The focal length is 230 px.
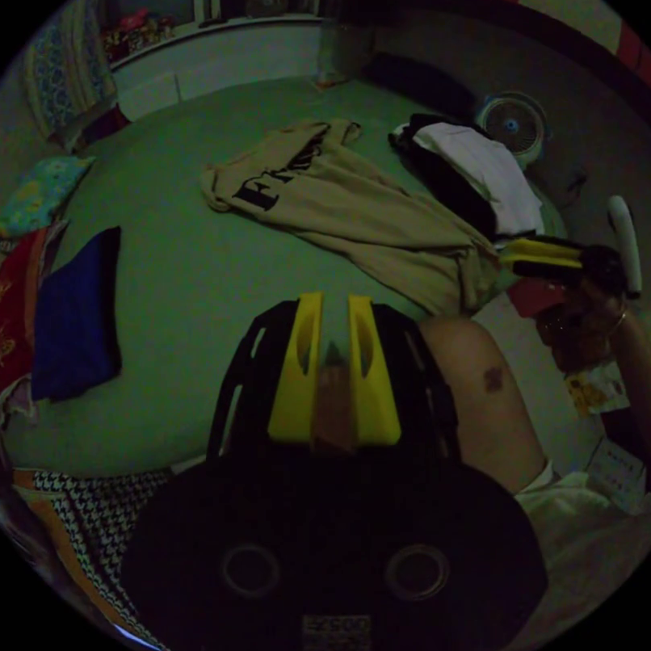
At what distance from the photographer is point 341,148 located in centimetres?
57.2

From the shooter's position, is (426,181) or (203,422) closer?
(203,422)

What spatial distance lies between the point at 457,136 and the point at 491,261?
1.214ft

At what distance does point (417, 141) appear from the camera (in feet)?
1.599

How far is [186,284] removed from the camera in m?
0.430

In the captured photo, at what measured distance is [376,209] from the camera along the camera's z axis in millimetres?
513

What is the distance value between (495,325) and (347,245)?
4.067 ft

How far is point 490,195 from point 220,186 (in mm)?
703

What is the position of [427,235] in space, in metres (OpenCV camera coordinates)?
(0.241, -0.211, 0.477)

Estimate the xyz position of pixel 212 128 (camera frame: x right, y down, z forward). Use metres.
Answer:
(-0.489, -0.802, 0.661)

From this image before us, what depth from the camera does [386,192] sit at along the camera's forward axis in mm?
509

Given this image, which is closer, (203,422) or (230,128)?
(203,422)

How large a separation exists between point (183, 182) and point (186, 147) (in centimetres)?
27.6

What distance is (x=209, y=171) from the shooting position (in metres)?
0.537

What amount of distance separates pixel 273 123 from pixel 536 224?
100.9 cm

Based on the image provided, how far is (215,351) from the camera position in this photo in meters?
0.397

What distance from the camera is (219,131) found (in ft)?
2.134

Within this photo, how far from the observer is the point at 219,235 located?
0.471m

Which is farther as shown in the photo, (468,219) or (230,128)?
(230,128)

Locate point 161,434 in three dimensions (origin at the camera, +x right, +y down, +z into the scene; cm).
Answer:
(-32.7, 21.8, 35.8)

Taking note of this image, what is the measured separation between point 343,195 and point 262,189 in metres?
0.214
